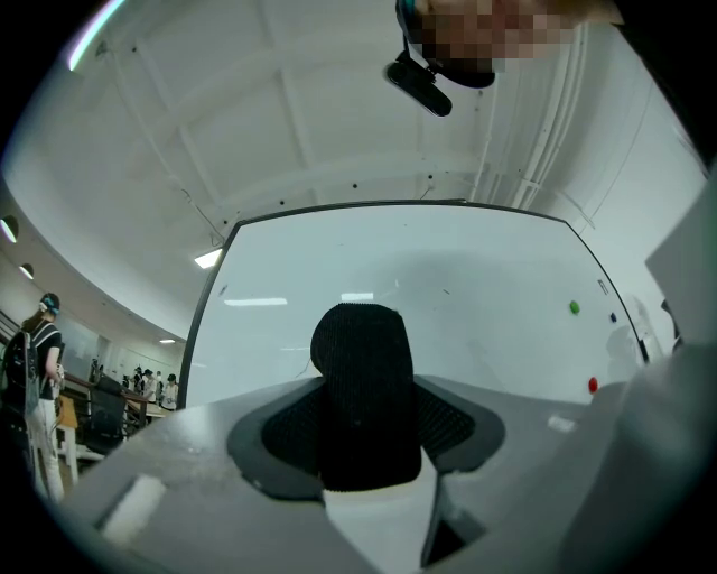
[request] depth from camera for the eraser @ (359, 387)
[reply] 3.2 in.
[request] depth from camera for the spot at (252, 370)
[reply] 7.2 in.
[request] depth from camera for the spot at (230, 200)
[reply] 80.2 in.
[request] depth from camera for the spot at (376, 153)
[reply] 70.2 in.
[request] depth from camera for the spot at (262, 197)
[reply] 83.9 in.
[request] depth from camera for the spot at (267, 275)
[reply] 10.4 in.
